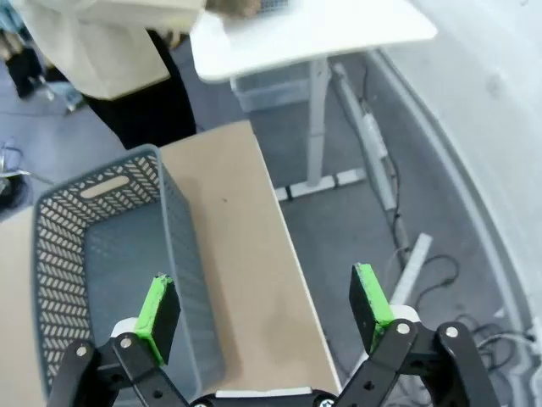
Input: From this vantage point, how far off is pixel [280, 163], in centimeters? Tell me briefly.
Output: From the lens, pixel [280, 163] is about 152.7 cm away.
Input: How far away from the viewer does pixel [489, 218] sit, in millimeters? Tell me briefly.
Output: From the lens, pixel [489, 218] is about 1215 mm away.
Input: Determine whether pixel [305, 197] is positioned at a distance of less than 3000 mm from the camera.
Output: Yep.
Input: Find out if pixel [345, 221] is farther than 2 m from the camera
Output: Nope.
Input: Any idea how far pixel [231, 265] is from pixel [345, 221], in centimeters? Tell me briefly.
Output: The distance separating pixel [231, 265] and pixel [345, 221] is roughly 102.9 cm.
